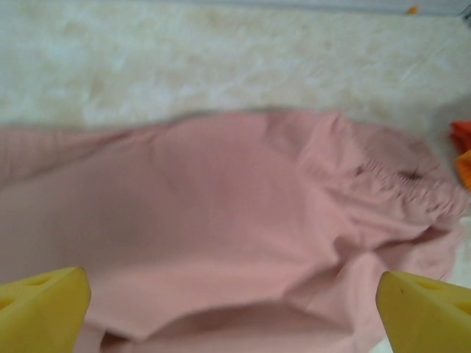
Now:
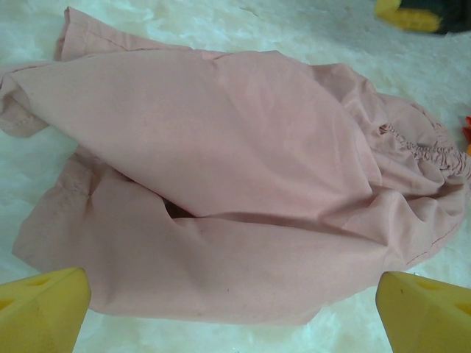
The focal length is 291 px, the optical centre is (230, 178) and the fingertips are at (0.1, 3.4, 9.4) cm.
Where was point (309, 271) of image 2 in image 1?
out of view
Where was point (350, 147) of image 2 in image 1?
[308, 212]
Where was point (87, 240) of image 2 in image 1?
out of view
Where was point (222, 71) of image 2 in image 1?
[159, 154]
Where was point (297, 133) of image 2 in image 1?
[248, 206]
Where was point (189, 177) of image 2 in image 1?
[123, 296]
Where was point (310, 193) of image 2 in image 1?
[269, 272]
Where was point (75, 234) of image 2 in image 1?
out of view
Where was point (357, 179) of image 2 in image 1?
[320, 247]
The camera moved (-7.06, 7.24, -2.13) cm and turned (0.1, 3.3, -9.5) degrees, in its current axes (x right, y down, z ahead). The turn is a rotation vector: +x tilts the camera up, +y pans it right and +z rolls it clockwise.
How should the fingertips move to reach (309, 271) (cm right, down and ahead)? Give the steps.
Same point in image 1: out of view, so can't triangulate
Depth ≈ 21.6 cm
Right of the camera = (x - centre x) × depth / focal length = (309 - 230) × 21.6 / 291 = 5.9 cm
Down from the camera = (y - centre y) × depth / focal length = (271 - 178) × 21.6 / 291 = 6.9 cm
From the fingertips = (right, down, depth) - fingertips = (5.9, 6.9, 21.6) - (0.1, 3.4, 9.4) = (5.8, 3.5, 12.2) cm
Would the fingertips close on that exact spot? no
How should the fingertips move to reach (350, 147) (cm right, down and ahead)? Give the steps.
Same point in image 1: (308, 212)
Lens distortion: small
With the camera's turn undone = (308, 212) rotated by (-0.1, -3.3, 9.5) degrees = (284, 223)
Shift in y = 223 - 147 = 76 px
Pixels from centre = 223 - 178 = 45 px
Depth = (focal length × move down - pixels from centre × move ahead) / shift = (291 × 7.24 - 45 × (-2.13)) / 76 = (2106.84 - (-95.85)) / 76 = 2202.69 / 76 = 29.0 cm
Right of the camera = (x - centre x) × depth / focal length = (350 - 230) × 29.0 / 291 = 12.0 cm
Down from the camera = (y - centre y) × depth / focal length = (147 - 178) × 29.0 / 291 = -3.1 cm
From the fingertips = (right, down, depth) - fingertips = (12.0, -3.1, 29.0) - (0.1, 3.4, 9.4) = (11.9, -6.5, 19.6) cm
Would the fingertips close on that exact spot? no
